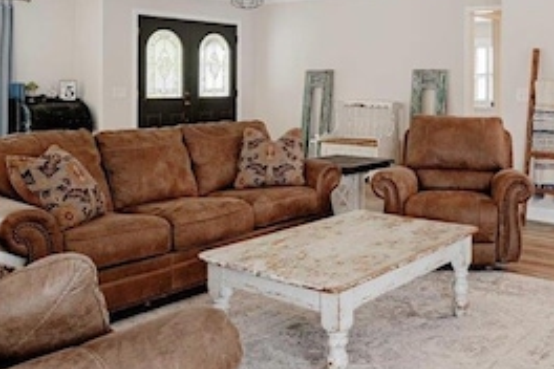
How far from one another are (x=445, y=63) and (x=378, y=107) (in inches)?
42.2

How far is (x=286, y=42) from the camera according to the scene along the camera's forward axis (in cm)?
916

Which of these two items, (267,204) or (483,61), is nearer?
(267,204)

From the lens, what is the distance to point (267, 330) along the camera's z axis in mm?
3460

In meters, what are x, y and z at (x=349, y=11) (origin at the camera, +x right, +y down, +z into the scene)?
(0.97, -2.31, 8.30)

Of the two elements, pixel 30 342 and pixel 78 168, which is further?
pixel 78 168

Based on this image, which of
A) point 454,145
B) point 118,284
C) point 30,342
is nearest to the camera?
point 30,342

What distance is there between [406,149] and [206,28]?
502cm

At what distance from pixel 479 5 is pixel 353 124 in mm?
2280

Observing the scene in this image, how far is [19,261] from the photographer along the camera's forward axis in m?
3.53

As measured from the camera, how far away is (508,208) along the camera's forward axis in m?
4.09

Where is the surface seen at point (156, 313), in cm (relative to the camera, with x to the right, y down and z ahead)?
(-63, 69, 392)

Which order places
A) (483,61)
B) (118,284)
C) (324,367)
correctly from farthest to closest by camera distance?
1. (483,61)
2. (118,284)
3. (324,367)

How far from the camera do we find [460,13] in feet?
23.3

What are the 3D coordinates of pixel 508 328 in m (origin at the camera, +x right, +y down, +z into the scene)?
(1.19, 0.73, 3.27)

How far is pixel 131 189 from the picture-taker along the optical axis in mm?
4312

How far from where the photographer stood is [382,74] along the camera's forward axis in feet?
26.4

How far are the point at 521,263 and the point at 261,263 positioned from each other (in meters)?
2.28

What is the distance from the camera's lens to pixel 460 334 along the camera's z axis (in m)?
3.23

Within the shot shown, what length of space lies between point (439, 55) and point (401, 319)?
4724 millimetres

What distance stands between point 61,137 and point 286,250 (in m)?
1.87

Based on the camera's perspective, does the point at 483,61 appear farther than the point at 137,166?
Yes

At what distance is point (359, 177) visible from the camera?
214 inches
